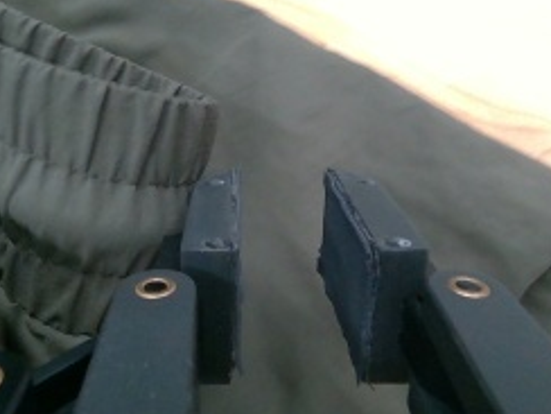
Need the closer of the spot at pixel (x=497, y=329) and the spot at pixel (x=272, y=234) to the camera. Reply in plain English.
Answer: Comparing how far the spot at pixel (x=497, y=329) and the spot at pixel (x=272, y=234) are from the camera, the nearer is the spot at pixel (x=497, y=329).
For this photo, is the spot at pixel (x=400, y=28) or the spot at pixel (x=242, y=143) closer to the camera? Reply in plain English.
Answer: Comparing the spot at pixel (x=400, y=28) with the spot at pixel (x=242, y=143), the nearer to the camera is the spot at pixel (x=242, y=143).
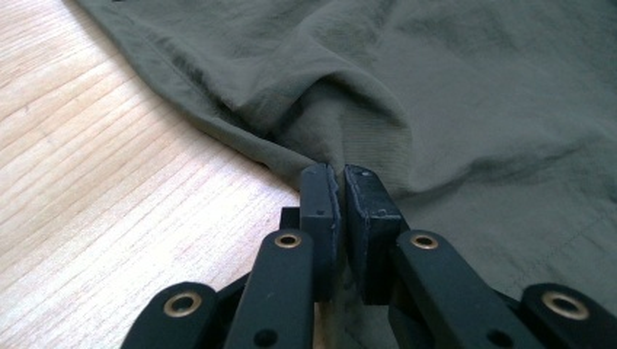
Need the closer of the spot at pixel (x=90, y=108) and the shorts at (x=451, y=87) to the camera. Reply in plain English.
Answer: Comparing how far the spot at pixel (x=90, y=108) and the shorts at (x=451, y=87) are from the camera, the nearer is the spot at pixel (x=90, y=108).
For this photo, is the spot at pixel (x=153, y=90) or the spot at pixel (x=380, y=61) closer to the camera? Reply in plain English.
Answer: Comparing the spot at pixel (x=153, y=90) with the spot at pixel (x=380, y=61), the nearer to the camera is the spot at pixel (x=153, y=90).
